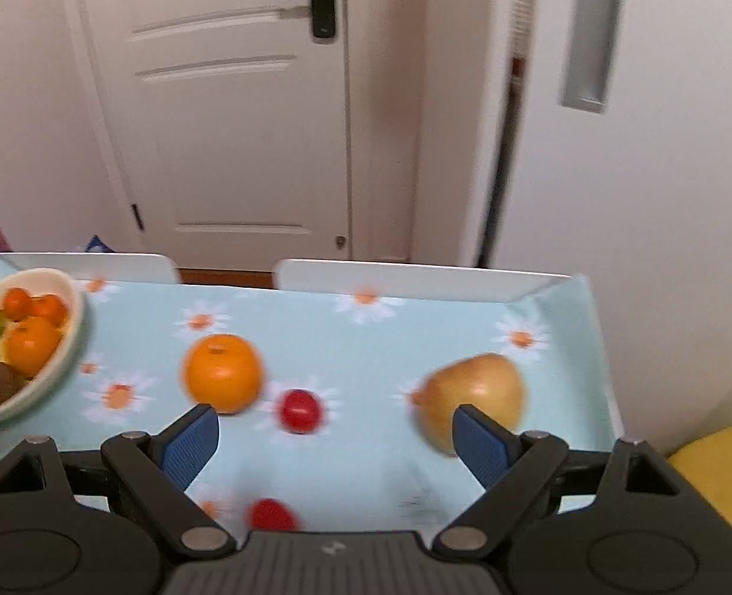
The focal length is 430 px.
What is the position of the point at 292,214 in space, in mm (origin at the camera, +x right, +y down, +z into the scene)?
(-232, -268, 1378)

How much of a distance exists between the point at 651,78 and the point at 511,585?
1.402ft

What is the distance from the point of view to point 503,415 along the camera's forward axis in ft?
0.834

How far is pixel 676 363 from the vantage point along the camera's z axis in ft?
1.883

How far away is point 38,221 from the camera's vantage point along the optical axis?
37.54 inches

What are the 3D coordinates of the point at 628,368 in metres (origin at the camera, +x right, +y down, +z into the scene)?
(0.406, 0.106, 0.585)

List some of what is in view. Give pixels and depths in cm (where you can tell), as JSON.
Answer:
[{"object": "white door", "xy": [232, 121], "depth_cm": 115.7}, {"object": "yellow stool", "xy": [722, 475]}, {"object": "yellow-brown pear", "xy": [474, 396]}]

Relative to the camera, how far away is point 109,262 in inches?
15.57

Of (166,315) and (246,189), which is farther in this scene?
(246,189)

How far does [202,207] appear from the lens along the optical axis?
1368 mm

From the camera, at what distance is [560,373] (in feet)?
1.098

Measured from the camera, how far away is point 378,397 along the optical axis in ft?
1.075

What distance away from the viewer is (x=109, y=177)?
1.270 metres

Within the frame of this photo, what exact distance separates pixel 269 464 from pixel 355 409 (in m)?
0.076

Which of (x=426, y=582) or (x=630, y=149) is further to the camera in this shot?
(x=630, y=149)

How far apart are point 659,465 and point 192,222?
1523 mm

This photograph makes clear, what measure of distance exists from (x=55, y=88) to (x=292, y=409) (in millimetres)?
1247

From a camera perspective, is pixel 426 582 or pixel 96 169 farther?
pixel 96 169
